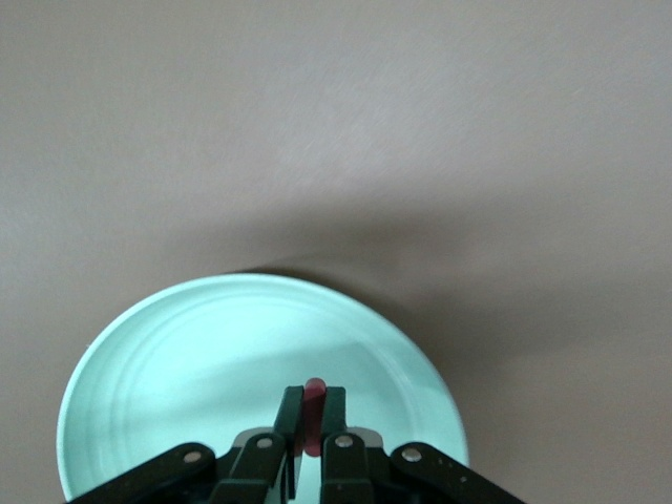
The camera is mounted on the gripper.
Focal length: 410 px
camera-to-pixel (486,148) distance:
7.4 inches
pixel (240,23) depth:
7.2 inches
measured depth of pixel (390,392):
7.9 inches
pixel (43,35) camera range:
7.4 inches
camera depth of pixel (259,150):
7.6 inches
est. distance pixel (43,35) to pixel (237,278):
5.7 inches
pixel (649,313) camera distance:
7.8 inches
lens-to-pixel (237,278) distance:
7.0 inches
